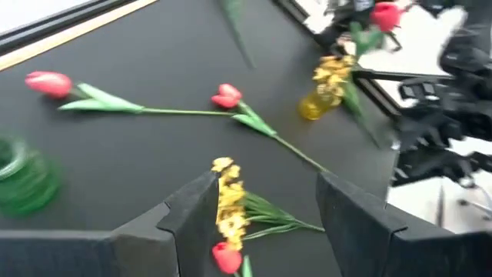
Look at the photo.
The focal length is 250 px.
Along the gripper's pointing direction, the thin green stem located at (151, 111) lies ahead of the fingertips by 33.2 cm.
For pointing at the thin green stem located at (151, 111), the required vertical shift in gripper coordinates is down.
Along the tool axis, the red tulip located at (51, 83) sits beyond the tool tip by 26.6 cm.
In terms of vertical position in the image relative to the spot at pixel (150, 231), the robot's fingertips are further up.
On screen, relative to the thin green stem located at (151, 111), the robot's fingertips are lower.
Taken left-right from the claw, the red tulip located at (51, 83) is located 29.4 cm to the left.
